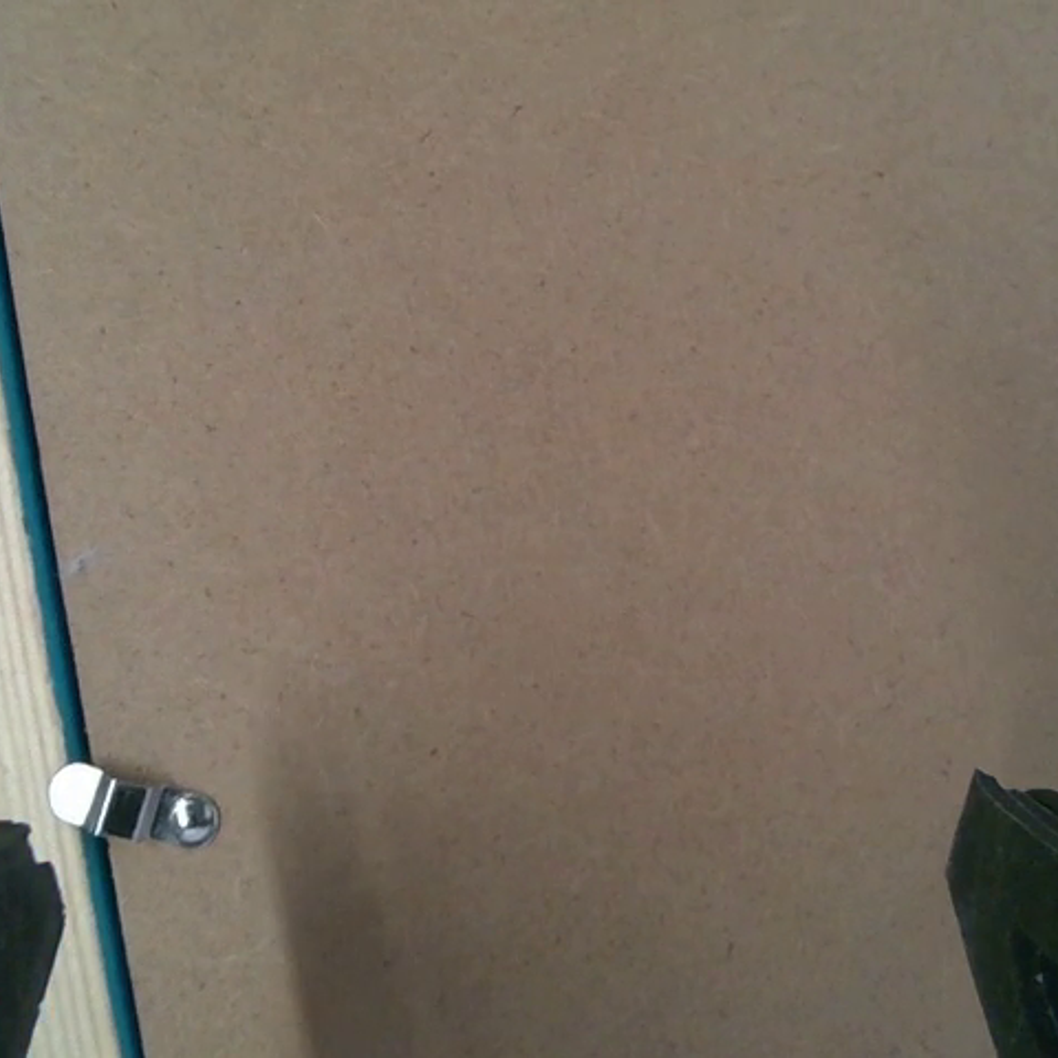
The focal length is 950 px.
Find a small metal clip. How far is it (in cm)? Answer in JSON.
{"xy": [111, 805], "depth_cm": 14.3}
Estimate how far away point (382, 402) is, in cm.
15.4
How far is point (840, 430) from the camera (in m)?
0.155
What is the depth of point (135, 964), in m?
0.144
